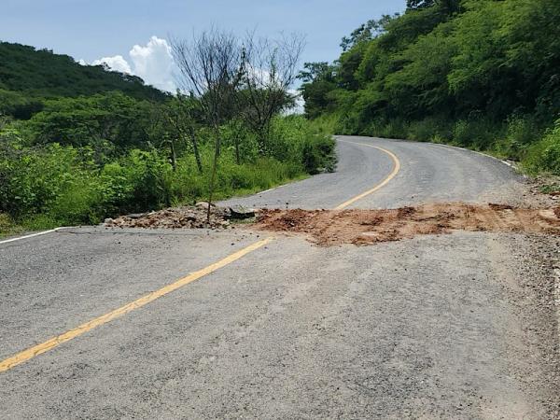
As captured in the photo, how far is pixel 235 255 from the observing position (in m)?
5.87

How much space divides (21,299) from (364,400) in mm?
3563

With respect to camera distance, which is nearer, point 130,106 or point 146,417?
point 146,417

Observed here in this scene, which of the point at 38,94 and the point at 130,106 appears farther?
the point at 38,94

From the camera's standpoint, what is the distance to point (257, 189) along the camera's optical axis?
1435cm

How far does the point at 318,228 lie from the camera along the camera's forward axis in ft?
23.7

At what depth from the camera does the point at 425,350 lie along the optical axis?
3.32 m

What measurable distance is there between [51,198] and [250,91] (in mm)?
10671

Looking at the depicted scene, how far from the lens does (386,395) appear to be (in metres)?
2.80

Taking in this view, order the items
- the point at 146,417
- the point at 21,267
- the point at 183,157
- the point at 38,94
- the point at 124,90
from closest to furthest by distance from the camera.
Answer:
1. the point at 146,417
2. the point at 21,267
3. the point at 183,157
4. the point at 38,94
5. the point at 124,90

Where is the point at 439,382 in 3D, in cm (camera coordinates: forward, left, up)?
(293, -100, -108)

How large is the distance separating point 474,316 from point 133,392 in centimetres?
273

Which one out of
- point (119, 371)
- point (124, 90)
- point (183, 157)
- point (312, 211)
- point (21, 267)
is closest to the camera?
point (119, 371)

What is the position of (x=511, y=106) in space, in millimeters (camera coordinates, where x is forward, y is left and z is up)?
(23953, -11934, 5306)

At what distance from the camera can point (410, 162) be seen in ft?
58.2

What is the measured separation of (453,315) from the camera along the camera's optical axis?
12.8 ft

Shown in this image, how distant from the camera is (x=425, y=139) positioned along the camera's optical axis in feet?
99.2

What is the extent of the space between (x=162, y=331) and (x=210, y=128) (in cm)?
1750

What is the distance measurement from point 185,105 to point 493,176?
11542mm

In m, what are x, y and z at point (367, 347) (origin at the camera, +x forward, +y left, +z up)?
(3.37, -0.63, -1.00)

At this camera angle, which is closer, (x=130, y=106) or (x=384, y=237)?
(x=384, y=237)

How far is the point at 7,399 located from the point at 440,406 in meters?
2.57

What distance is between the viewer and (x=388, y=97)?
37688mm
